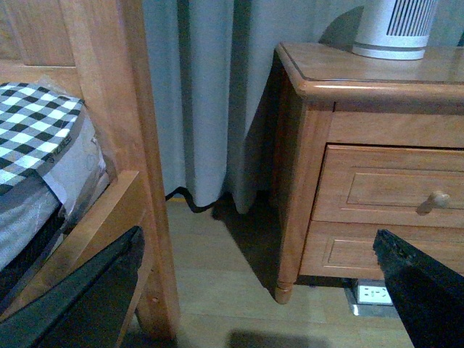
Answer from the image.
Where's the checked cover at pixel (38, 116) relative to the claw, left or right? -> left
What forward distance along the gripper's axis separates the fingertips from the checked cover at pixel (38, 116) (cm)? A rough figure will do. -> 19
